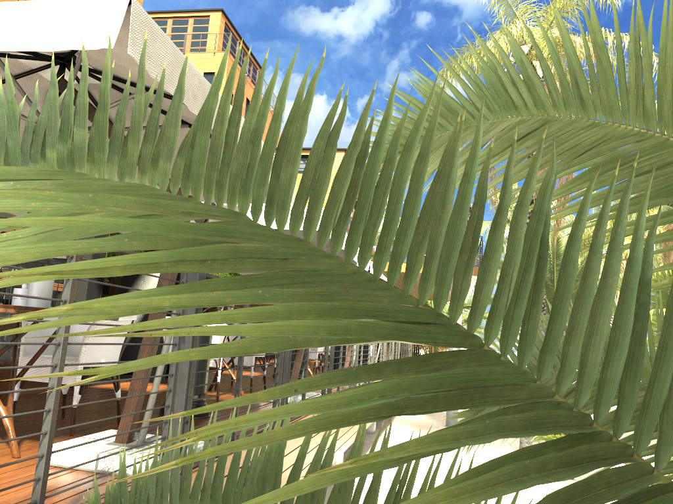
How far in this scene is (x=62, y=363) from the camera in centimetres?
191

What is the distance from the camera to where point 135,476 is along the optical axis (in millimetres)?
268

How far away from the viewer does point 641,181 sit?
109cm

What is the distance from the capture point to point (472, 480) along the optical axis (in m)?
0.28

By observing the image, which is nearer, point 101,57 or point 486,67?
point 486,67

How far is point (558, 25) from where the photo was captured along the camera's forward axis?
1.45 metres

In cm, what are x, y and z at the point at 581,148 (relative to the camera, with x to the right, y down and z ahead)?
(54, -20, 128)

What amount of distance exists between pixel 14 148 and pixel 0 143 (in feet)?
0.21

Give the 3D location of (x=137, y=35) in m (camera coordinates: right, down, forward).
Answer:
(-0.73, -0.76, 2.14)

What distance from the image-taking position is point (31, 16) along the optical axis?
216 cm

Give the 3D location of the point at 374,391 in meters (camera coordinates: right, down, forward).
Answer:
(0.02, 0.09, 0.36)

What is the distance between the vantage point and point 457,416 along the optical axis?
2.55m

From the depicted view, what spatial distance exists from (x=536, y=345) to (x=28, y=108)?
11.9 feet

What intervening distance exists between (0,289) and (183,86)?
9.89 feet

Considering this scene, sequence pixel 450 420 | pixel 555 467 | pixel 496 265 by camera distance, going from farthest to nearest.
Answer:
1. pixel 450 420
2. pixel 496 265
3. pixel 555 467

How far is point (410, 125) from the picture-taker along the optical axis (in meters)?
1.94

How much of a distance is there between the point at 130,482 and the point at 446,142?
6.07 feet

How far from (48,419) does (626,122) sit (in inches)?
73.1

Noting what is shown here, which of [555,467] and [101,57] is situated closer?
[555,467]

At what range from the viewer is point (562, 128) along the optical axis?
1.35 meters

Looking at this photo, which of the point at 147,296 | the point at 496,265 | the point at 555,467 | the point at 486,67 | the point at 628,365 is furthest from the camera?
the point at 486,67

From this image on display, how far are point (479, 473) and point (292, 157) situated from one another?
1.38 ft
